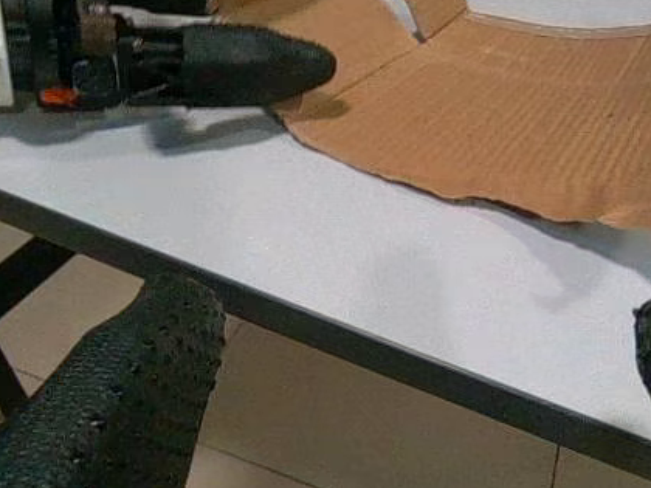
**Question:** farther from camera: the surface at (578, 326) than the surface at (377, 72)?
**Answer:** no

**Question:** Which is closer to the camera if you compare the surface at (561, 301) and the surface at (527, 120)?
**Answer:** the surface at (561, 301)

**Question:** please estimate depth for the surface at (174, 178)
[m]
**Answer:** 0.229 m

**Question:** Find the distance between the surface at (561, 301) and the surface at (174, 178). [m]
**Answer:** 0.138 m

**Question:** If I'm looking through this camera, how far away is the surface at (242, 470)? [m]
**Answer:** 0.907 m

**Question:** Give the depth of the surface at (58, 375) relative to the camera. [m]
**Answer:** 0.073 m

**Question:** Report the point-to-point distance between the surface at (578, 326) and the surface at (527, 120). [m]
**Answer:** 0.106 m

